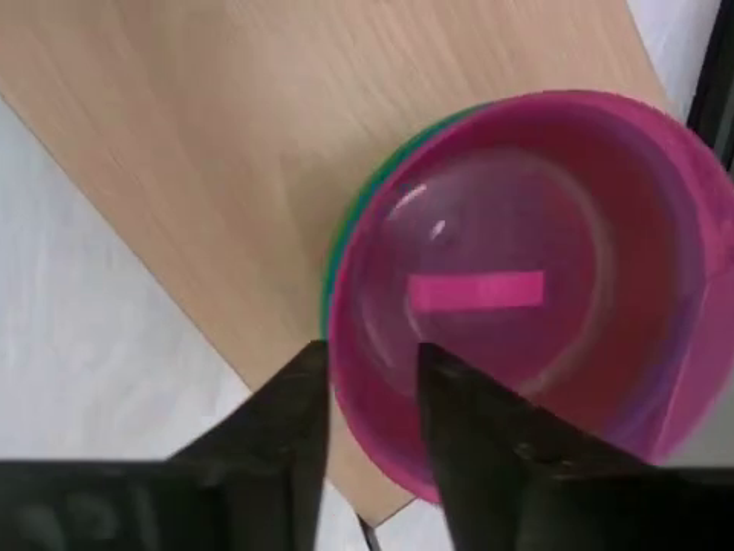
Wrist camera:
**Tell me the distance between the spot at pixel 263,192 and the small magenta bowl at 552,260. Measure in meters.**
0.097 m

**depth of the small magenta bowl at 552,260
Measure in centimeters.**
15.7 cm

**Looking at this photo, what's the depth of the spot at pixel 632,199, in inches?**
5.9 in

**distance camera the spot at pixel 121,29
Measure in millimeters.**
148 mm

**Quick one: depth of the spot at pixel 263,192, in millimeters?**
171 mm

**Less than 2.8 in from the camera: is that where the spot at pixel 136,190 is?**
No

